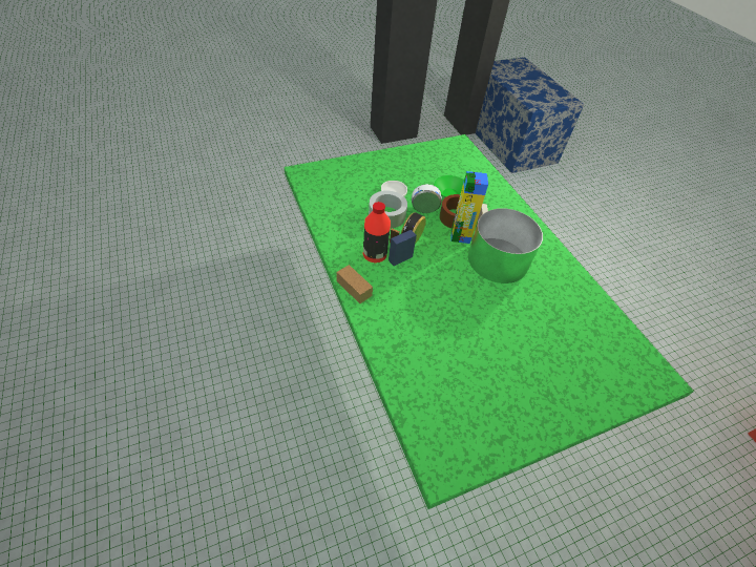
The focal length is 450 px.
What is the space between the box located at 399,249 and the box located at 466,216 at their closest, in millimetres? 130
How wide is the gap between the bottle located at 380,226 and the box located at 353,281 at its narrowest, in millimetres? 69
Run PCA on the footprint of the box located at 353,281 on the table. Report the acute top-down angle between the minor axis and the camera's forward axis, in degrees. 48
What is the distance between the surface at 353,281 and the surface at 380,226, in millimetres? 151
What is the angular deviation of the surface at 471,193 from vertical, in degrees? 0
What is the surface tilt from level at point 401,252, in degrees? 90
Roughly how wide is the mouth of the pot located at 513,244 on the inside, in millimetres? 162
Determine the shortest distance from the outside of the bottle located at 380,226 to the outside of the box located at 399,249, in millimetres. 10
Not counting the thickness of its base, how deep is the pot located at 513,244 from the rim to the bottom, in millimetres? 109
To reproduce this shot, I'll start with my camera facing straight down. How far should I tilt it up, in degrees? 40
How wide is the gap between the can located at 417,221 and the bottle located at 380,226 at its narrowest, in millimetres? 41
